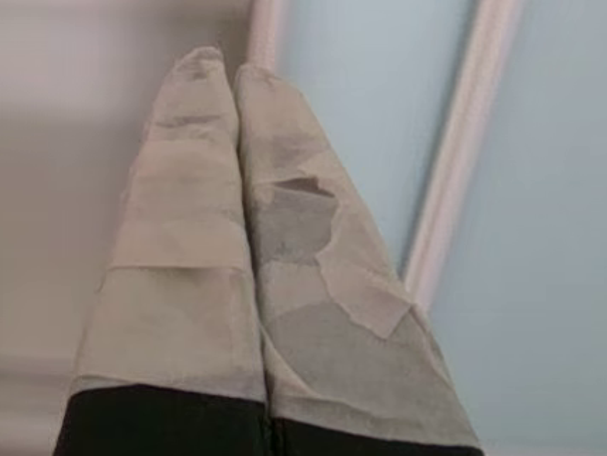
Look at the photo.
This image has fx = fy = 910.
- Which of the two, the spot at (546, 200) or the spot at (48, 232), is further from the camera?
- the spot at (48, 232)
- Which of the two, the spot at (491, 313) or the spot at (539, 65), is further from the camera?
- the spot at (491, 313)
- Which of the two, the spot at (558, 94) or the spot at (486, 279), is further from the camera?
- the spot at (486, 279)
